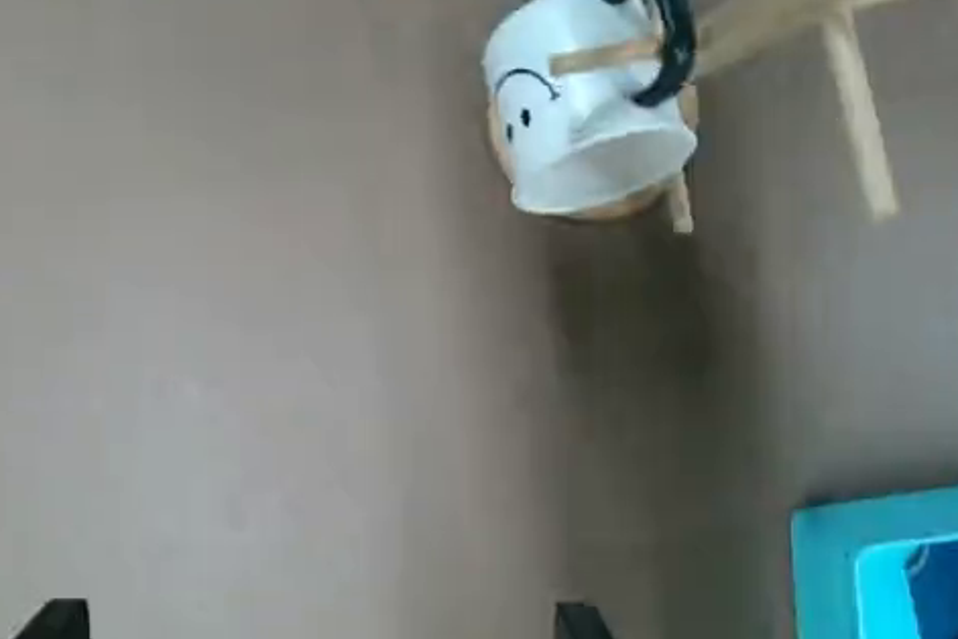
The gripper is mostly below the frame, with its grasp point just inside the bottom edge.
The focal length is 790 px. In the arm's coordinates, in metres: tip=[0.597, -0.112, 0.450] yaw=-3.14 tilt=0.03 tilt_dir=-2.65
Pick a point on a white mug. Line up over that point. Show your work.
White mug: at (580, 147)
Going straight down, the gripper lands at: (354, 356)
Error right in the picture ≈ 0.112 m
Error up in the picture ≈ 0.125 m
Picture right, in the arm's axes = (cos(yaw), sin(yaw)) = (cos(-3.14), sin(-3.14)) = (-1.000, -0.002)
Picture up, in the arm's axes = (-sin(yaw), cos(yaw)) = (0.002, -1.000)
Move = error right * picture right + error up * picture up = 0.112 * (-1.000, -0.002) + 0.125 * (0.002, -1.000) = (-0.112, -0.125) m
New position = tip + move = (0.597, -0.112) + (-0.112, -0.125) = (0.485, -0.237) m
Length of the move = sqrt((-0.112)^2 + (-0.125)^2) = 0.168 m
Already lined up (within 0.02 m)? 0.168 >= 0.02, so no
